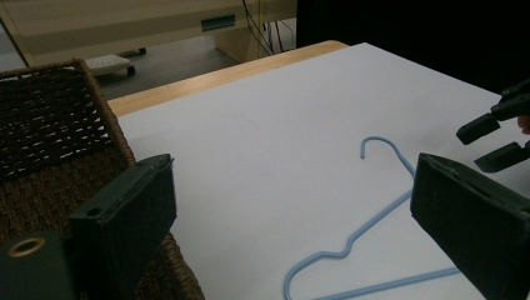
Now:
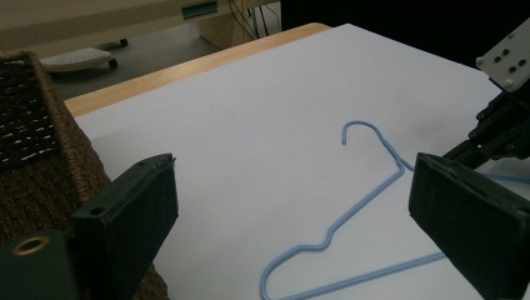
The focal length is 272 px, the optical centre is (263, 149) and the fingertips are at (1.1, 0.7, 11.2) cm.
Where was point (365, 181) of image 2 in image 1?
[383, 194]
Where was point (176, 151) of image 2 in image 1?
[201, 156]
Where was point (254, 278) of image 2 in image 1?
[277, 280]
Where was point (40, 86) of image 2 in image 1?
[93, 91]
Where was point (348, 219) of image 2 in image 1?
[367, 229]
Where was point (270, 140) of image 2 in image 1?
[290, 151]
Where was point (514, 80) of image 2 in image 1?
out of view
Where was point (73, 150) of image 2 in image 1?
[128, 150]
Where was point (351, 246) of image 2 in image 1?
[371, 256]
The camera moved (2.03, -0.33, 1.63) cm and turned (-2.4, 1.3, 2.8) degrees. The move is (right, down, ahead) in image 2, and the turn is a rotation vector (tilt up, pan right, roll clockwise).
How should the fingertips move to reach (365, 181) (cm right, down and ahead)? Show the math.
In image 1: (383, 194)
Lens distortion: small
Without the rotation = (383, 194) rotated by (2.4, -1.3, -2.8) degrees = (377, 176)
Disparity in x = 377 − 365 = 12 px
Pixels from centre = 377 − 263 = 114 px
Depth = (focal length × move right − pixels from centre × move ahead) / disparity = (272 × 2.03 − 114 × 1.63) / 12 = (552.16 − 185.82) / 12 = 366.34 / 12 = 30.5 cm
Right of the camera = (x − centre x) × depth / focal length = (365 − 263) × 30.5 / 272 = 11.4 cm
Down from the camera = (y − centre y) × depth / focal length = (181 − 149) × 30.5 / 272 = 3.6 cm
From the fingertips = (right, down, depth) − fingertips = (11.4, 3.6, 30.5) − (1.1, 0.7, 11.2) = (10.3, 2.9, 19.3) cm
Between the fingers? no
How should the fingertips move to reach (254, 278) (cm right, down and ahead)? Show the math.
In image 1: (277, 280)
Lens distortion: small
Without the rotation = (277, 280) rotated by (2.4, -1.3, -2.8) degrees = (277, 265)
Disparity in x = 277 − 254 = 23 px
Pixels from centre = 277 − 263 = 14 px
Depth = (focal length × move right − pixels from centre × move ahead) / disparity = (272 × 2.03 − 14 × 1.63) / 23 = (552.16 − 22.82) / 23 = 529.34 / 23 = 23.0 cm
Right of the camera = (x − centre x) × depth / focal length = (254 − 263) × 23.0 / 272 = -0.8 cm
Down from the camera = (y − centre y) × depth / focal length = (278 − 149) × 23.0 / 272 = 10.9 cm
From the fingertips = (right, down, depth) − fingertips = (-0.8, 10.9, 23.0) − (1.1, 0.7, 11.2) = (-1.9, 10.2, 11.8) cm
Between the fingers? no
